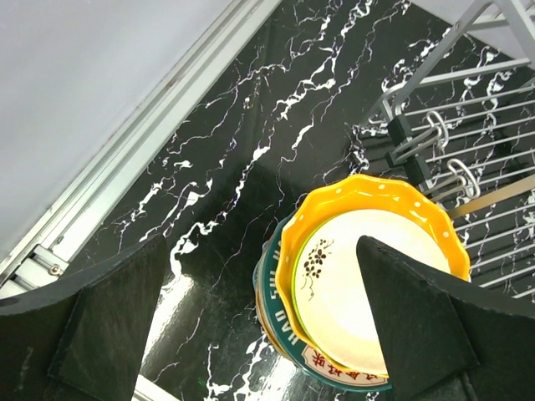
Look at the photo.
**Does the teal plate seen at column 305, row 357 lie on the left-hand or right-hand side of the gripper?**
right

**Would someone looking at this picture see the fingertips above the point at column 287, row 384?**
yes

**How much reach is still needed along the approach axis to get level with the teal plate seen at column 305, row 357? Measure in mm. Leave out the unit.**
7

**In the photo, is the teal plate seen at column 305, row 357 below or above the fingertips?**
below

